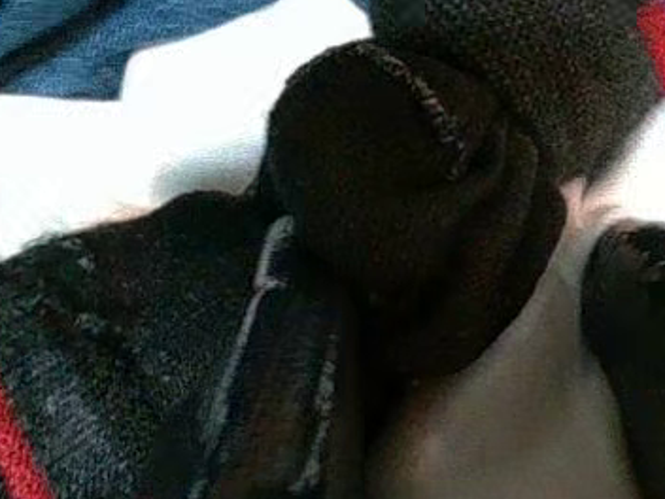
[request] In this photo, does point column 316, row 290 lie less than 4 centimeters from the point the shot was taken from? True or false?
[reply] false
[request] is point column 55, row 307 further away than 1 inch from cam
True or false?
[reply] true
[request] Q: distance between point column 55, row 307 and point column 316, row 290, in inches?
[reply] 1.3 inches
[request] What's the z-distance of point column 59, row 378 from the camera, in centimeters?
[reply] 8.6 centimeters
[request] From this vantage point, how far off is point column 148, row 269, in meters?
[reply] 0.095 meters
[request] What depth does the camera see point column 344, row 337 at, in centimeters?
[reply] 7.3 centimeters
